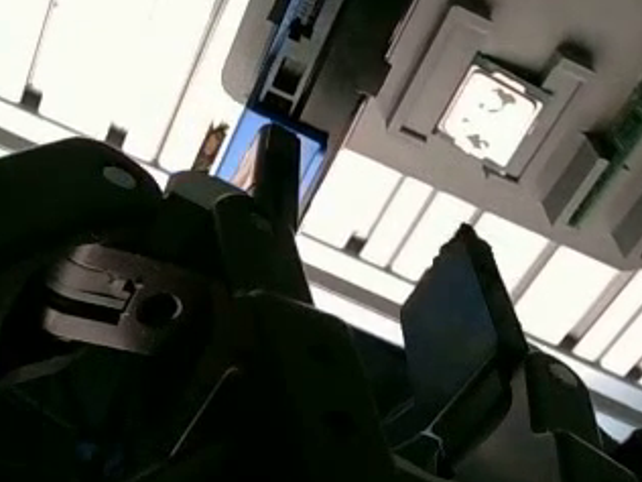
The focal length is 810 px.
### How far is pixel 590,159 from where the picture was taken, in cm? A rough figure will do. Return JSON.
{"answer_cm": 33}

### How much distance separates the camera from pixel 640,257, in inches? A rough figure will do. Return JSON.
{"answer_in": 14}

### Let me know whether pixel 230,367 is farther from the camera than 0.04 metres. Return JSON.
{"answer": true}

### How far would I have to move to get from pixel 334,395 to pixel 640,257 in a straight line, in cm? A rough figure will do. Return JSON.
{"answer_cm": 29}

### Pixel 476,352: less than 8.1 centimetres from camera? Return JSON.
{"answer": false}

